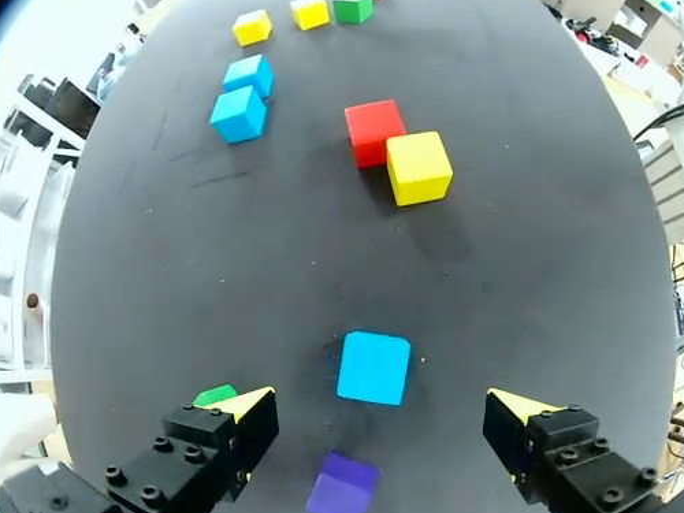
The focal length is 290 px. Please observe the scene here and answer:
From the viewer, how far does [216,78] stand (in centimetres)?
23.9

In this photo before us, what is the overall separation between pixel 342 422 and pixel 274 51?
32.4cm

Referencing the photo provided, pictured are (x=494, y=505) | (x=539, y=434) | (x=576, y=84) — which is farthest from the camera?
(x=576, y=84)

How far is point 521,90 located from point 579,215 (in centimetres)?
11.7

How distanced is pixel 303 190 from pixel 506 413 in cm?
16.6

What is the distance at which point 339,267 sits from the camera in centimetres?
16.7

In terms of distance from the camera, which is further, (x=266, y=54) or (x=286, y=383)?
(x=266, y=54)

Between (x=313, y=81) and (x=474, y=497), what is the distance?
1.069ft

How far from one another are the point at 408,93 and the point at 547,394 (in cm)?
23.0

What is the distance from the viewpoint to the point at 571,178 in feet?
0.504

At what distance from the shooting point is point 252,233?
18.3 cm

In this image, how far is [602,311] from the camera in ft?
0.422

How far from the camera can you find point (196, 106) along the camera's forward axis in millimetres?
233

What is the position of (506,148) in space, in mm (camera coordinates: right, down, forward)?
(111, -79, 167)

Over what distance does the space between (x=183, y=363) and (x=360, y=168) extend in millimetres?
179

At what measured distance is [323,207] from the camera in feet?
0.584

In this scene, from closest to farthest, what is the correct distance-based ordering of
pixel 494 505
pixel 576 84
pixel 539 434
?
pixel 539 434, pixel 494 505, pixel 576 84

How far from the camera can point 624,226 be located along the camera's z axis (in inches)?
5.40

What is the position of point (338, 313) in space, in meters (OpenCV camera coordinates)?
(-0.002, 0.032, 0.161)

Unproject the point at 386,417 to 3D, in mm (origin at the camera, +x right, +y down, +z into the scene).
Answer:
(23, 90, 141)

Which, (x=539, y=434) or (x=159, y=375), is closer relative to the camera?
(x=539, y=434)

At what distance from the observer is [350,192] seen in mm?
178

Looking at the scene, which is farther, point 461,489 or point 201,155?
point 201,155
